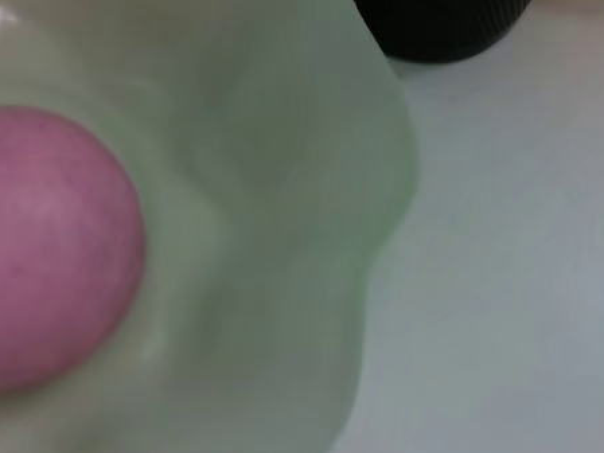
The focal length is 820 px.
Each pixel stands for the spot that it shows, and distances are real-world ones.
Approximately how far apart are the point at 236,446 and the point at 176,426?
2.2cm

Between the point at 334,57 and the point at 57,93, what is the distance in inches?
3.59

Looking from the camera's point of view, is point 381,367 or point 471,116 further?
point 471,116

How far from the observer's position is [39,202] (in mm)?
179

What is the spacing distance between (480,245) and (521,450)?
2.46 inches

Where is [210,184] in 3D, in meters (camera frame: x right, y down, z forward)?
(-0.027, -0.012, 0.244)

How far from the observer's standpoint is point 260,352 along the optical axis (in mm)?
200

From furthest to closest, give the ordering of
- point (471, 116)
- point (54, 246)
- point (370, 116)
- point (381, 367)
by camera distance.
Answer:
point (471, 116), point (381, 367), point (370, 116), point (54, 246)

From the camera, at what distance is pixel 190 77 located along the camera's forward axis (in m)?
0.246

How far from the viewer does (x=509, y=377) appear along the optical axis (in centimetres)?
23.9

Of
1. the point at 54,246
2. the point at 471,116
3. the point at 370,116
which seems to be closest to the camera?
the point at 54,246

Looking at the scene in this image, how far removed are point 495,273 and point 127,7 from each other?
0.445 ft

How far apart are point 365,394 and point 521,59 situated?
0.126 metres

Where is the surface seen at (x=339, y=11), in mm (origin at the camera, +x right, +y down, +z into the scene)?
(9, -54, 207)

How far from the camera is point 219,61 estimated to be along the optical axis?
0.775 ft

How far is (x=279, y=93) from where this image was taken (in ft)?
0.733

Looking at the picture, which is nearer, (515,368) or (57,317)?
(57,317)

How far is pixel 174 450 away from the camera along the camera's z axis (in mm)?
194

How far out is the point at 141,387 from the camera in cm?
22.3

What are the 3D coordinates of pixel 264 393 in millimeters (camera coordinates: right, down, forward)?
(-9, 39, 191)

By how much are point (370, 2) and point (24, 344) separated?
14.2 centimetres

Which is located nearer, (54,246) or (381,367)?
(54,246)

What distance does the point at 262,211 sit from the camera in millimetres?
230
